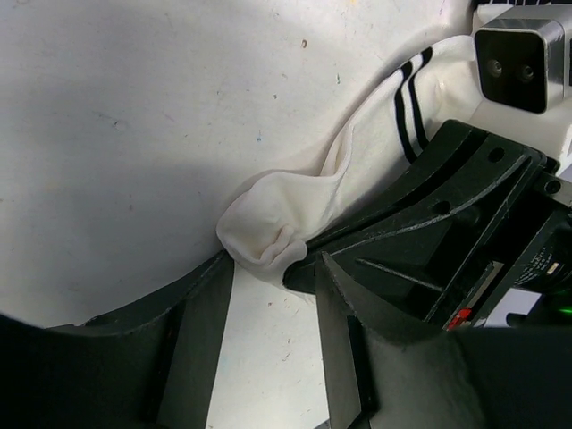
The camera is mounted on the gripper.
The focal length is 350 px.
Which is at less depth: the spot at (172, 303) or the spot at (328, 119)? Tell me briefly. Answer: Pretty sure it's the spot at (172, 303).
Which is more close to camera, the spot at (445, 408) or the spot at (290, 14)? Tell me briefly. Answer: Looks like the spot at (445, 408).
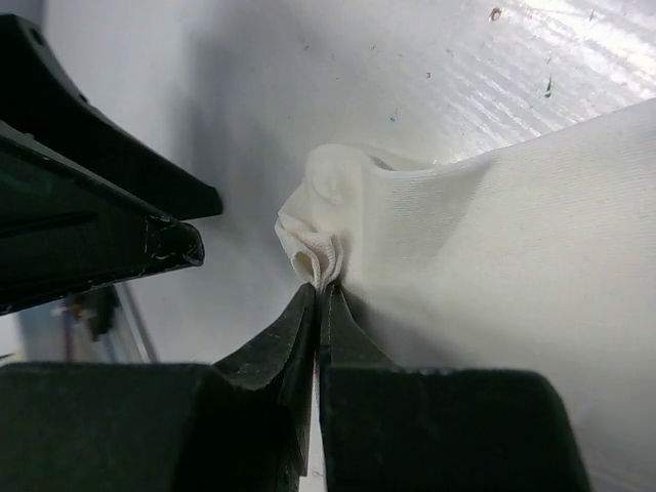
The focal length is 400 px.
Which is at less depth: the spot at (229, 125) or the spot at (337, 110)? Tell me briefly. Answer: Pretty sure it's the spot at (337, 110).
Which is more close to camera, the spot at (344, 18) or the spot at (304, 357)? Tell me briefly. Answer: Looks like the spot at (304, 357).
